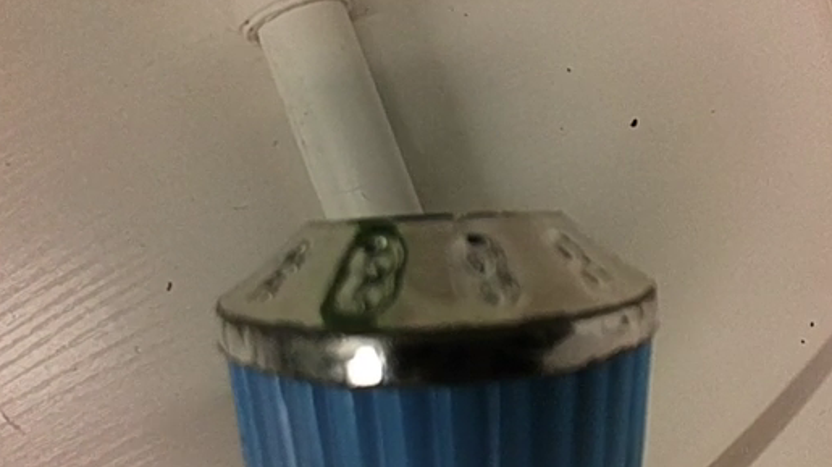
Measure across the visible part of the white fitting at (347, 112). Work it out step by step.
Physical size: about 2.5 cm
Edge pixels: (295, 132), (379, 101)
Size in pixels = sqrt((379 - 295)^2 + (132 - 101)^2) = 90 px
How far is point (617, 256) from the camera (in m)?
0.213
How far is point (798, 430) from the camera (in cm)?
29.4
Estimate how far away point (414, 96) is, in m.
0.173
